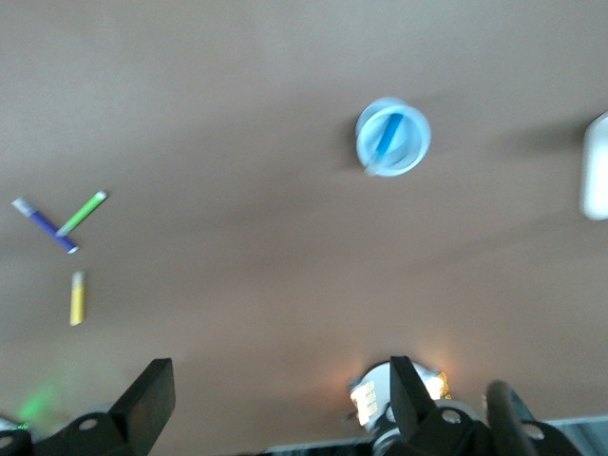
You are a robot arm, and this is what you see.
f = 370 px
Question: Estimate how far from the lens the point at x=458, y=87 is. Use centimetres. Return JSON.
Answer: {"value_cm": 54.1}

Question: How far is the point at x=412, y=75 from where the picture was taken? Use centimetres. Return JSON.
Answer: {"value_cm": 53.8}

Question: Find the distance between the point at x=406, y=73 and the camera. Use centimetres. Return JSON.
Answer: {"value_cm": 53.8}

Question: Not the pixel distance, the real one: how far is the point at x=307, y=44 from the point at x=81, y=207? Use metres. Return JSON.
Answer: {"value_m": 0.493}

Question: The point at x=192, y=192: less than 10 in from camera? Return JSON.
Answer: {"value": false}

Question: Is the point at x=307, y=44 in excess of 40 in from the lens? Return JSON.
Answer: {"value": false}

